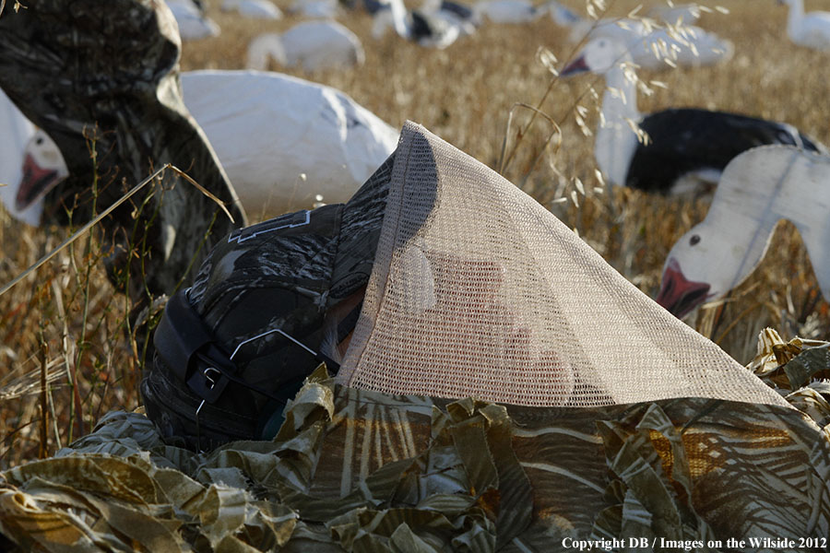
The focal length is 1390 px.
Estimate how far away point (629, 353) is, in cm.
107.6
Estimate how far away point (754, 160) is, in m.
1.593
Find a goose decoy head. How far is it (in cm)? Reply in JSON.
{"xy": [40, 170], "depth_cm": 184.1}
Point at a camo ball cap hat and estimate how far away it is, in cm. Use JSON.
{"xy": [260, 318], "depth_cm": 113.1}
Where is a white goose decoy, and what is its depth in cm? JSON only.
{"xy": [281, 137], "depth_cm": 177.6}
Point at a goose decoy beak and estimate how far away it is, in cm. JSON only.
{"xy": [681, 291], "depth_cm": 162.5}
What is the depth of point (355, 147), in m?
1.801
